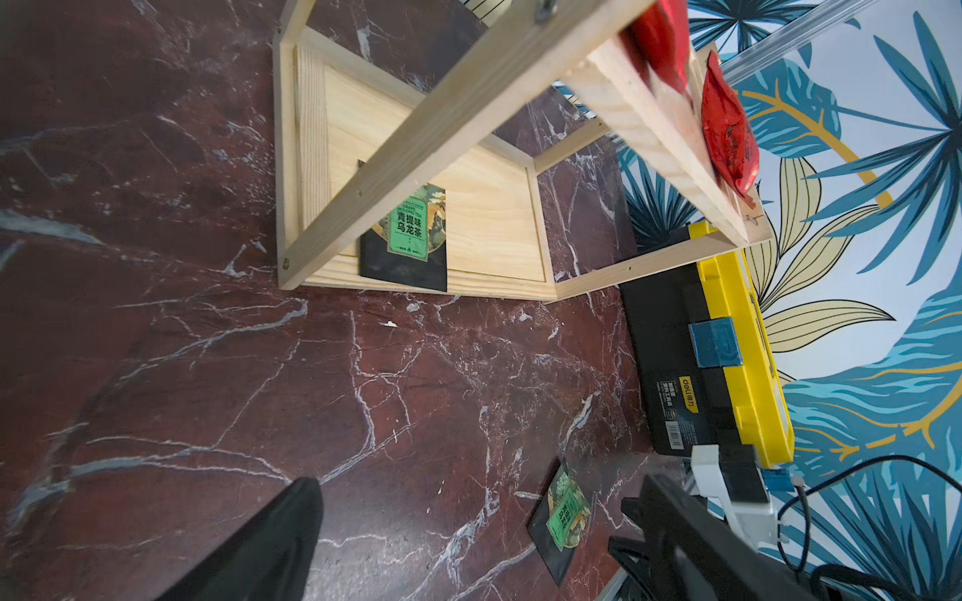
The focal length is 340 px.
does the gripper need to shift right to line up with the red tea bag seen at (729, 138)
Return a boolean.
true
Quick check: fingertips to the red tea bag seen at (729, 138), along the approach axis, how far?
The red tea bag seen at (729, 138) is 197 millimetres ahead.
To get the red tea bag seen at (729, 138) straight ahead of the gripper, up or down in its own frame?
For pointing at the red tea bag seen at (729, 138), the required vertical shift in the gripper frame is up.
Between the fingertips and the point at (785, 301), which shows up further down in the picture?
In the picture, the fingertips appear further down.
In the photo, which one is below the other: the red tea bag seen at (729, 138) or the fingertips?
The fingertips appear below the red tea bag seen at (729, 138) in the photo.
